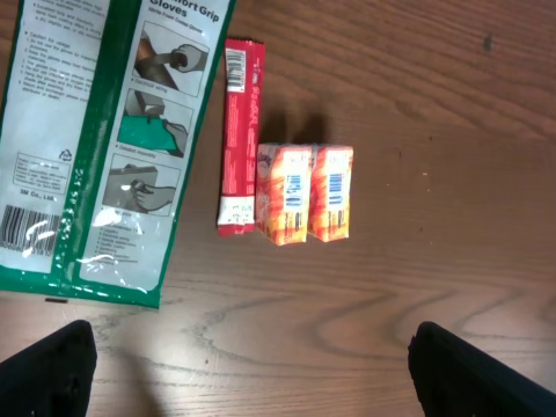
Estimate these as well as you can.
What's nearer the camera in this picture, the point at (346, 110) or the green packet located at (86, 152)? Tell me briefly.
Answer:
Going with the green packet located at (86, 152).
Please report the distance between the lens and the point at (195, 156). Round it. Answer in a sentence.
Answer:
It's 0.30m away.
From this vantage point, how far off is the point at (150, 361)? Round it. Answer in a sentence.
Answer:
The depth is 0.32m.
For my depth test, please say which of the point at (544, 137) and the point at (221, 309) is the farther object. Tell me briefly.
Answer:
The point at (544, 137).
Which one's further back, the point at (416, 160) or the point at (131, 233)? Answer in a sentence.
Answer:
The point at (416, 160) is further.
Please estimate how far the green packet located at (86, 152) lies from the point at (131, 233). Round it. Answer in a sentence.
Answer:
That's roughly 0.07m.
